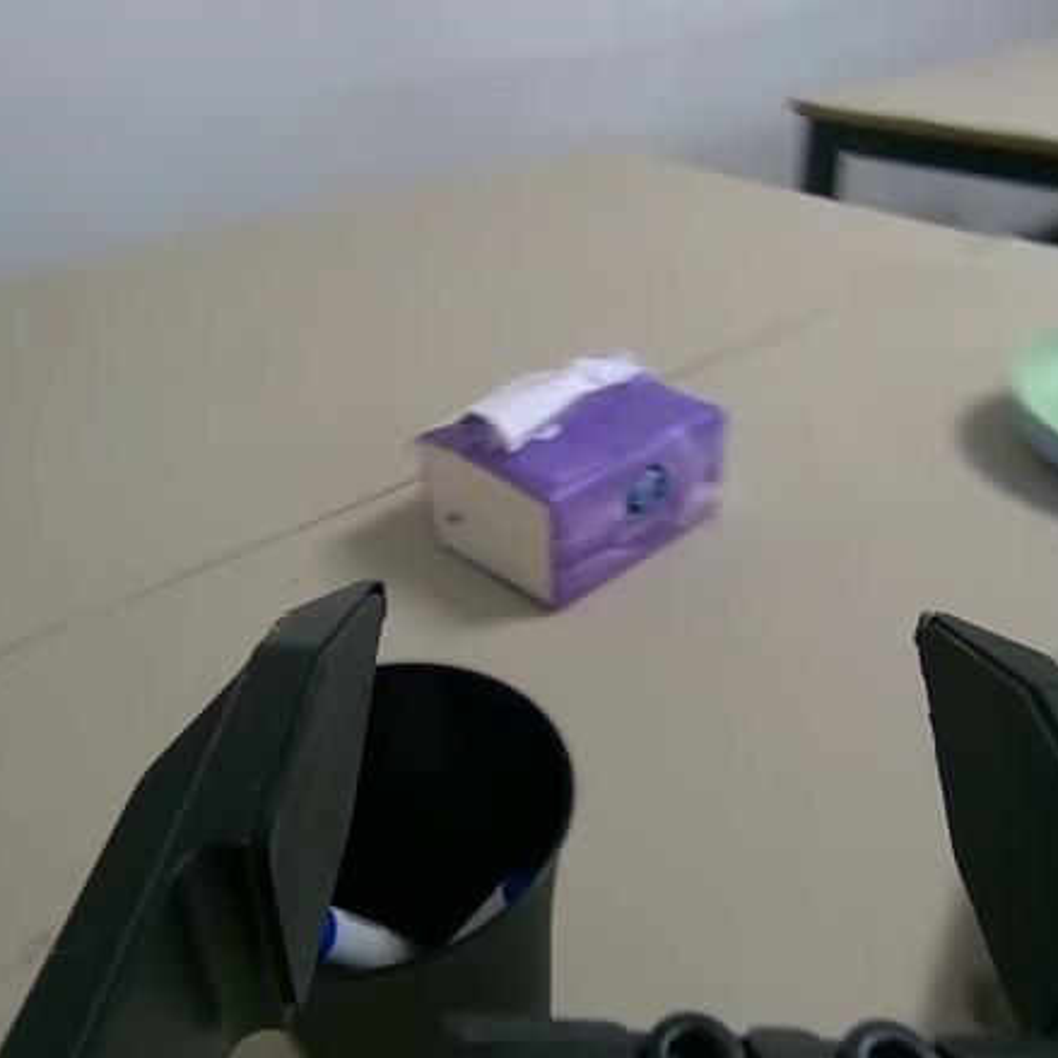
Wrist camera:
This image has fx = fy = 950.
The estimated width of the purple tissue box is 7.9 centimeters.
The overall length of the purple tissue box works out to 14.5 centimeters.
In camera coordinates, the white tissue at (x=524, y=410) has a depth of 43.2 centimeters.
